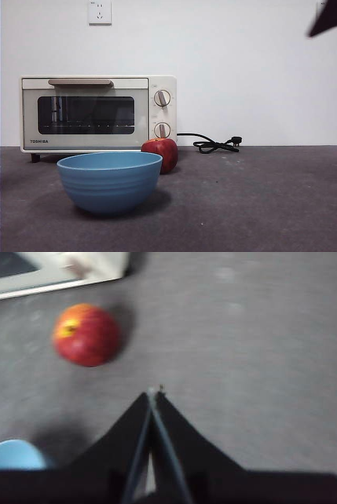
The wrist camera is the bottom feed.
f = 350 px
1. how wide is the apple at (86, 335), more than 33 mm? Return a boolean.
True
